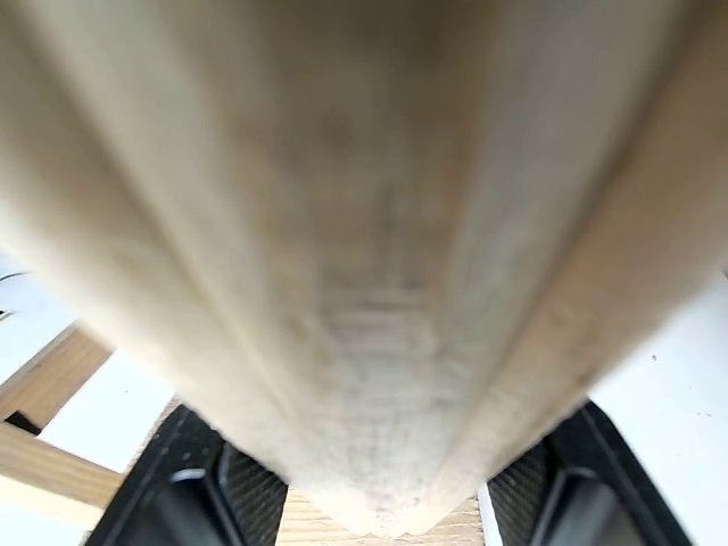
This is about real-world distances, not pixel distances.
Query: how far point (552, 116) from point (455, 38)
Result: 0.014 m.
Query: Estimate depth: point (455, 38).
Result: 0.039 m.
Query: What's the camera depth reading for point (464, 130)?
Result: 0.041 m.
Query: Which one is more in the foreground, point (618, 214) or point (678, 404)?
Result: Point (618, 214).
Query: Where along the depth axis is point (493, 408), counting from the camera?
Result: 0.058 m.
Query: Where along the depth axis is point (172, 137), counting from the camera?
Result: 0.040 m.
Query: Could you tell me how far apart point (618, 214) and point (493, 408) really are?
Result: 0.034 m.
